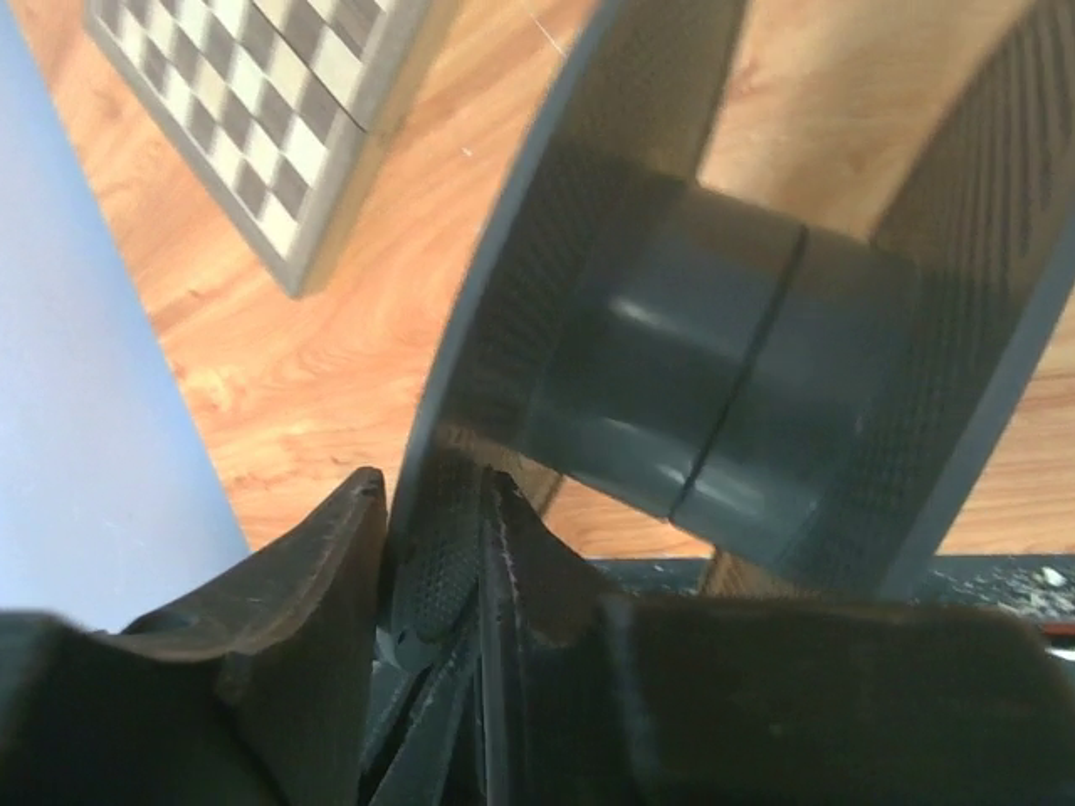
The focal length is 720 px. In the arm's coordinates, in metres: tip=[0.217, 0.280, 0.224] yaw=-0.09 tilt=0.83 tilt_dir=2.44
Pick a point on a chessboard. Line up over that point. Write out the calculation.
Chessboard: at (274, 83)
Where the gripper would land: (792, 274)
Error right in the picture ≈ -0.294 m
Error up in the picture ≈ 0.069 m
Picture right, in the arm's axes = (cos(yaw), sin(yaw)) = (cos(-0.09), sin(-0.09)) = (0.996, -0.090)
Picture up, in the arm's axes = (-sin(yaw), cos(yaw)) = (0.090, 0.996)
Move = error right * picture right + error up * picture up = -0.294 * (0.996, -0.090) + 0.069 * (0.090, 0.996) = (-0.287, 0.095) m
New position = tip + move = (0.217, 0.280) + (-0.287, 0.095) = (-0.070, 0.375) m
Distance to move = sqrt((-0.287)^2 + 0.095^2) = 0.302 m
Lined up before moving (within 0.02 m)? 0.302 >= 0.02, so no
